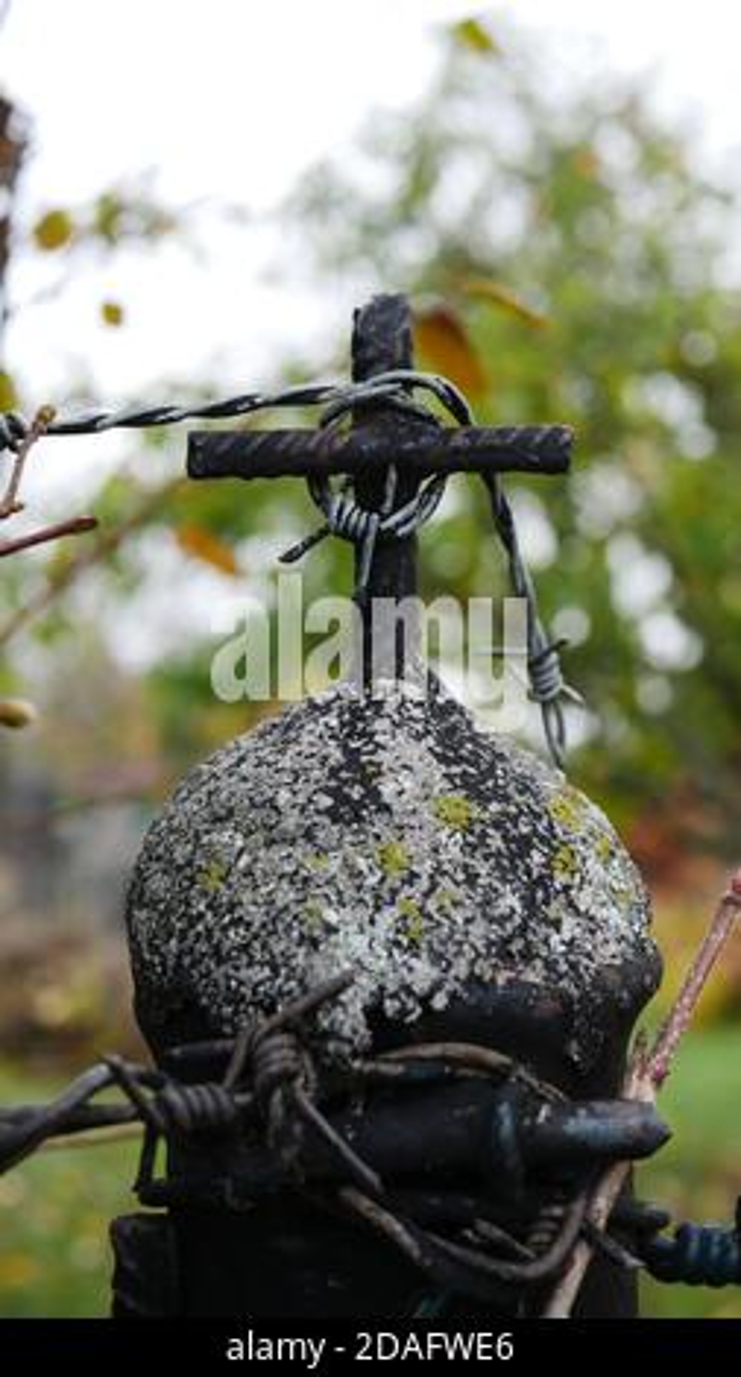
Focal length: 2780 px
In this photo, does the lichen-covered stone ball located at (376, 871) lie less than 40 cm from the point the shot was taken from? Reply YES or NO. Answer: NO
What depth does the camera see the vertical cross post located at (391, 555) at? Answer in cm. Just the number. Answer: 66.7
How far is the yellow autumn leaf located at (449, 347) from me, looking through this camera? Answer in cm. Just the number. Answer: 103.1
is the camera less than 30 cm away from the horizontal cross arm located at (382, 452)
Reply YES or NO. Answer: NO
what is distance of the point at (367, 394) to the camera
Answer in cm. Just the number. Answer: 65.4
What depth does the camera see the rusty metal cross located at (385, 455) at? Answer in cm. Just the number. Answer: 65.3
